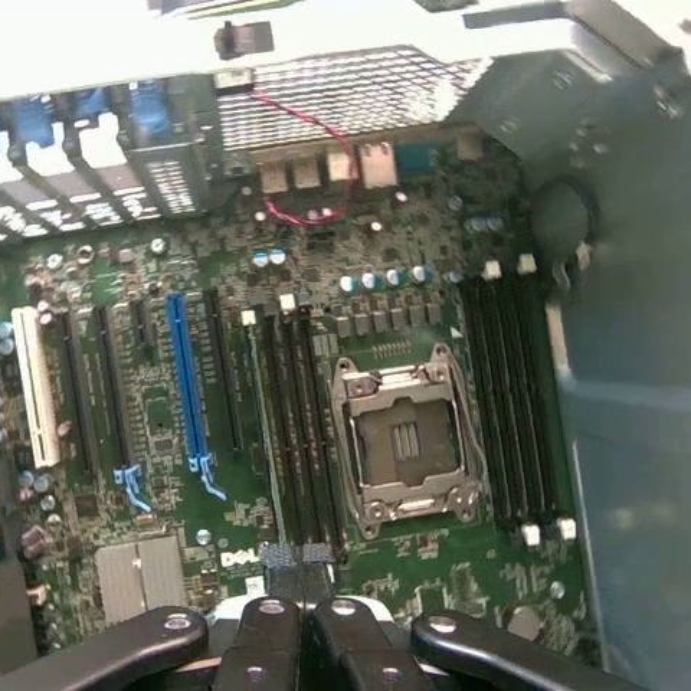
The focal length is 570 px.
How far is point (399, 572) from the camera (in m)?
0.33
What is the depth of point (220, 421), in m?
0.32
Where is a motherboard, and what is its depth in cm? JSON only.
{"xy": [231, 385], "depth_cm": 31.4}
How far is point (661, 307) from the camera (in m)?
0.24
